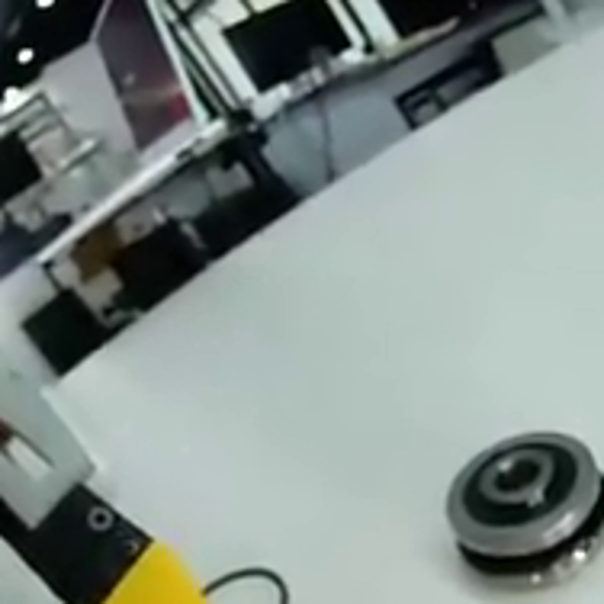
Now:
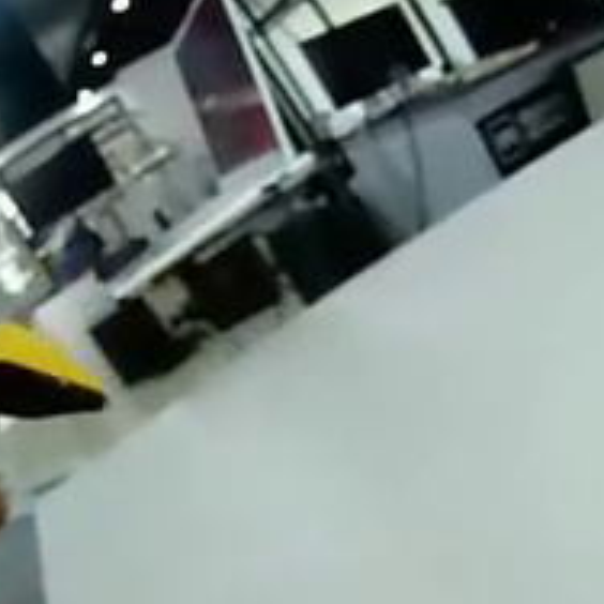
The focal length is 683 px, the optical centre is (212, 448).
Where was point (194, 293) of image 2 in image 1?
[125, 283]
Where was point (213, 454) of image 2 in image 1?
[134, 381]
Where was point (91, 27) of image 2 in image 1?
[14, 17]
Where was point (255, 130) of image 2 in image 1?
[170, 101]
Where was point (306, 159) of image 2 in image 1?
[219, 125]
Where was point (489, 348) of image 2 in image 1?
[380, 263]
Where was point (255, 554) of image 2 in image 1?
[169, 445]
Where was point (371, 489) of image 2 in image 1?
[271, 380]
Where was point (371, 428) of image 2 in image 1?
[273, 337]
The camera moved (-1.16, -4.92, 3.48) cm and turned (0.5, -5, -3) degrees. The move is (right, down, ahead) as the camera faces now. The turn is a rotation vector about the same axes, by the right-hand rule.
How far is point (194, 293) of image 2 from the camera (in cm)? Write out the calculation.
Same point in image 1: (125, 283)
Lens distortion: small
Corrected for the turn = (125, 283) rotated by (-0.5, 5, 3) degrees = (194, 288)
Disparity in y = 288 - 293 = -5 px, too small to triangulate
Depth: about 348.3 cm
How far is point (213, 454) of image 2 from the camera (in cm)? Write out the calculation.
Same point in image 1: (134, 381)
Lens distortion: small
Corrected for the turn = (134, 381) rotated by (-0.5, 5, 3) degrees = (197, 385)
Disparity in y = 385 - 454 = -69 px
Pixels from centre = 385 - 448 = -63 px
Depth = (focal length * move down - pixels from centre * move ahead) / disparity = (683 * (-4.92) - (-63) * 3.48) / (-69) = (-3360.36 - (-219.24)) / (-69) = -3141.12 / (-69) = 45.5 cm
